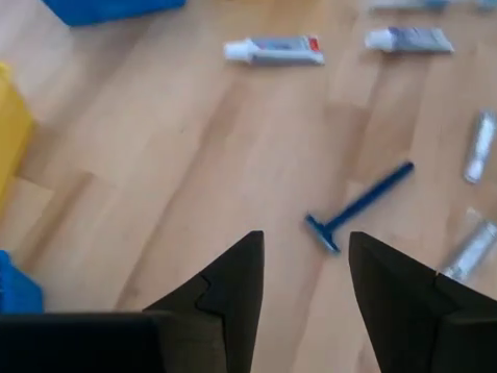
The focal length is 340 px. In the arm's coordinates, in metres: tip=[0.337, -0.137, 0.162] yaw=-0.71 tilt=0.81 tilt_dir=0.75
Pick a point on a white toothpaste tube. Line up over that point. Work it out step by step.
White toothpaste tube: at (292, 50)
Where the gripper would land: (267, 309)
Offset right in the image ≈ 0.020 m
Offset up in the image ≈ 0.244 m
Image right, in the arm's axes = (cos(yaw), sin(yaw)) = (cos(-0.71), sin(-0.71)) = (0.758, -0.652)
Image up, in the arm's axes = (-sin(yaw), cos(yaw)) = (0.652, 0.758)
Move = offset right × image right + offset up × image up = 0.020 × (0.758, -0.652) + 0.244 × (0.652, 0.758) = (0.174, 0.172) m
Goal = tip + move = (0.337, -0.137) + (0.174, 0.172) = (0.511, 0.035) m
Distance to move = √(0.174² + 0.172²) = 0.245 m
Lined up to begin with (within 0.02 m)? 0.245 ≥ 0.02, so no
